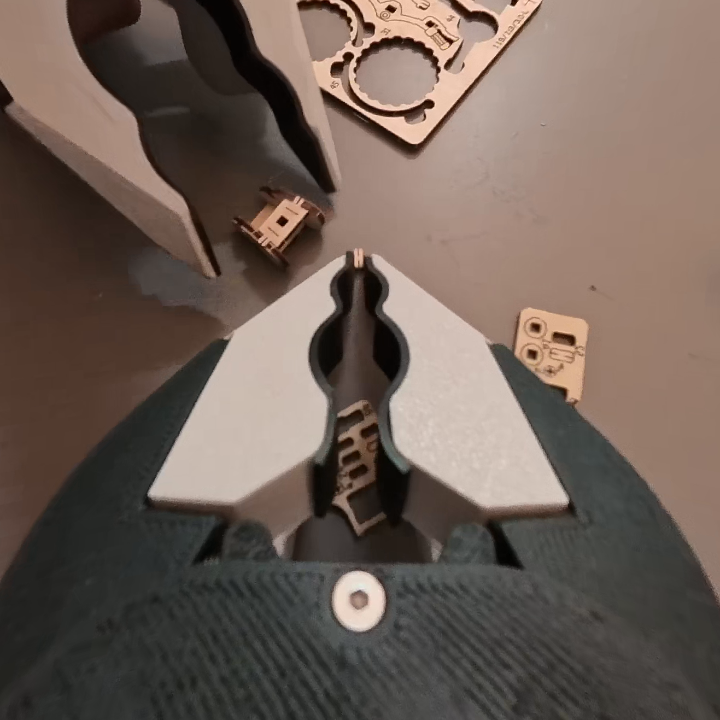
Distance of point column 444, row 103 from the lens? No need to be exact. 16cm
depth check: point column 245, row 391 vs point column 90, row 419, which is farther Point column 90, row 419
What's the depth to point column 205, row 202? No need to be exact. 16cm
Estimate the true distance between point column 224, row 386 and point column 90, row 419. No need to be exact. 9cm
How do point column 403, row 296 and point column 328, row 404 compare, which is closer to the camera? Point column 328, row 404
